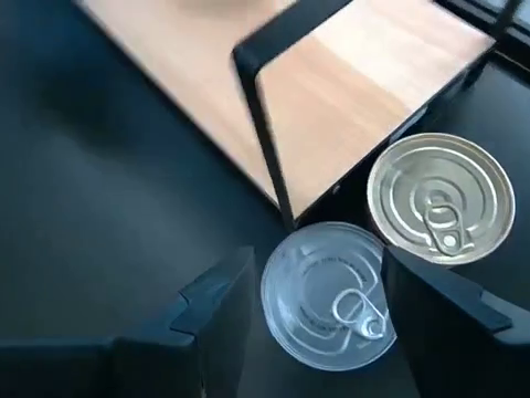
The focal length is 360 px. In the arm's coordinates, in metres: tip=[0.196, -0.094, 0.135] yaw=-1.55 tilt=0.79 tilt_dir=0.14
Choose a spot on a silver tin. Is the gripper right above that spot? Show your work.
Silver tin: at (328, 293)
Spot straight below the gripper: (330, 309)
Offset right in the picture: about -0.001 m
Offset up in the picture: about 0.009 m
Picture right, in the arm's axes = (cos(yaw), sin(yaw)) = (cos(-1.55), sin(-1.55)) = (0.021, -1.000)
Picture up, in the arm's axes = (-sin(yaw), cos(yaw)) = (1.000, 0.021)
Move = offset right * picture right + offset up * picture up = -0.001 * (0.021, -1.000) + 0.009 * (1.000, 0.021) = (0.009, 0.001) m
Goal = tip + move = (0.196, -0.094) + (0.009, 0.001) = (0.205, -0.093) m
Length of the move = sqrt(0.009^2 + 0.001^2) = 0.009 m
Lined up (within 0.02 m)? 0.009 < 0.02, so yes
